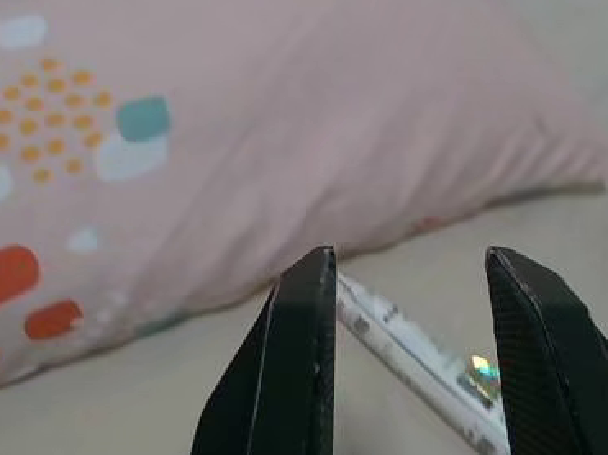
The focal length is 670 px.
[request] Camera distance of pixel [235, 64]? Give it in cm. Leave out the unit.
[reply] 33.6
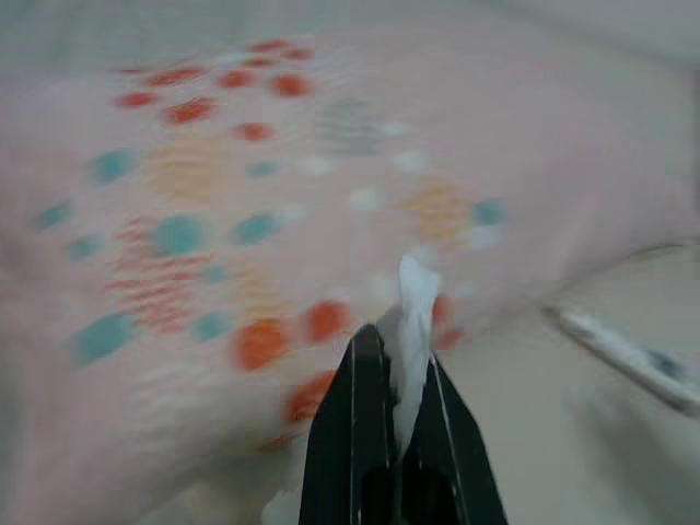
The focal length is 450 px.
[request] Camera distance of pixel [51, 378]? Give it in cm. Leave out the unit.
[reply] 26.2
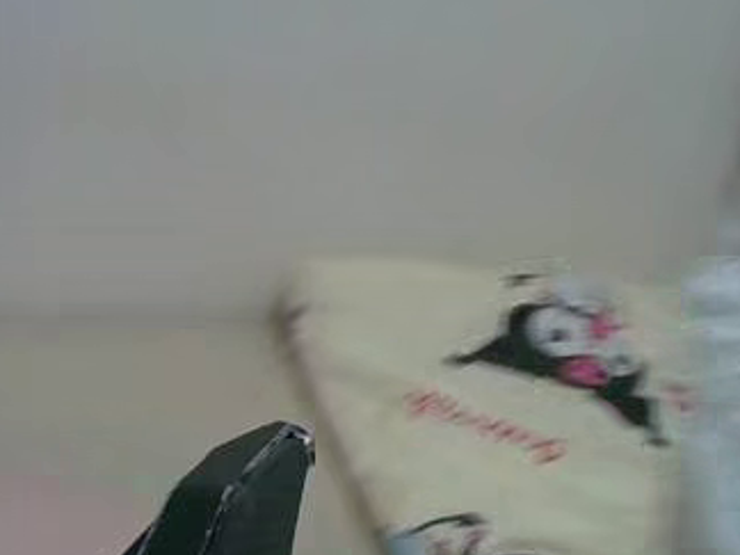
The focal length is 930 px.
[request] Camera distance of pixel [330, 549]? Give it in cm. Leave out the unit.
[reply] 65.3
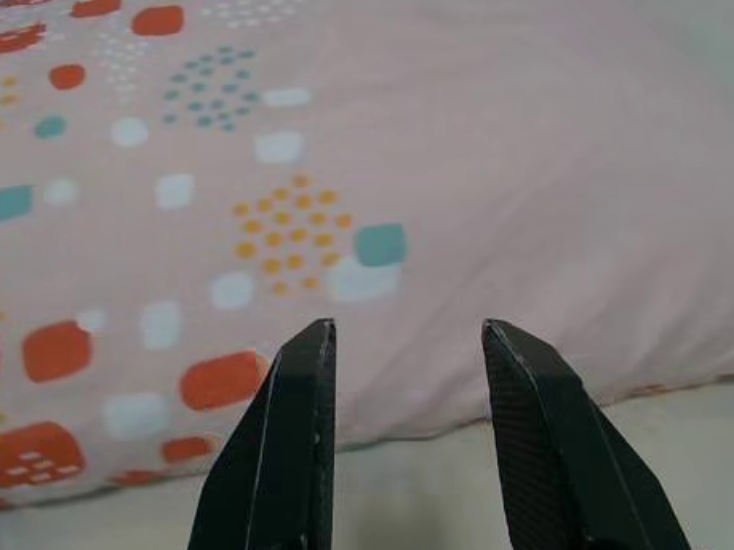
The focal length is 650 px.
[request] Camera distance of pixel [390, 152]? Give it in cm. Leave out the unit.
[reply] 32.2
